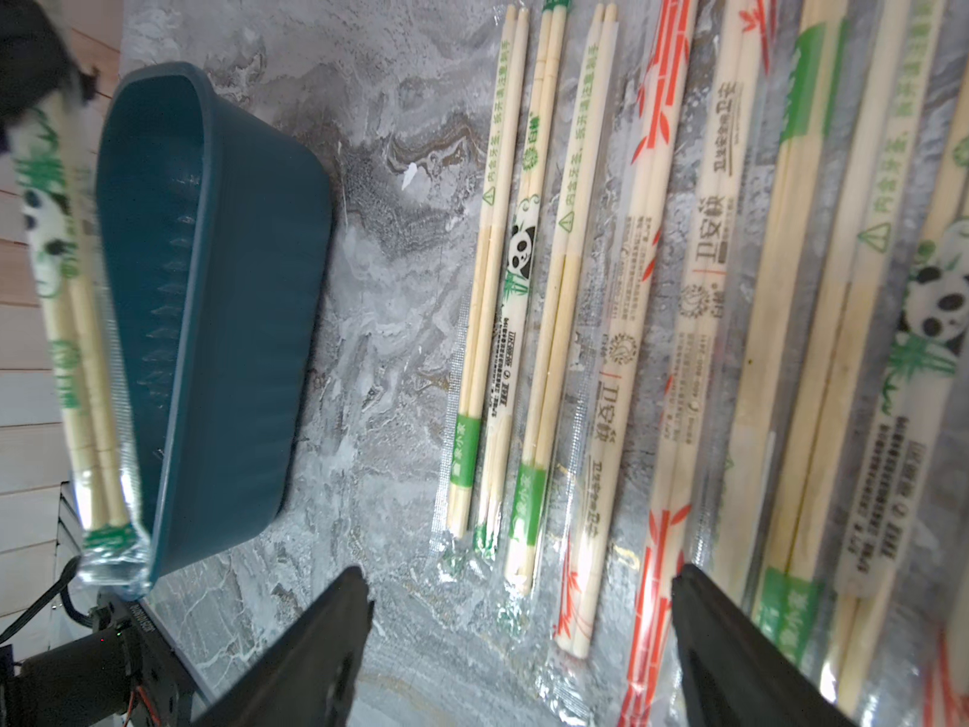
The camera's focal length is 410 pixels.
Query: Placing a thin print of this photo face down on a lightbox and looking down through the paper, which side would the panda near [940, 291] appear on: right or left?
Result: left
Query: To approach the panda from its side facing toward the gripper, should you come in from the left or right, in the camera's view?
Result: left
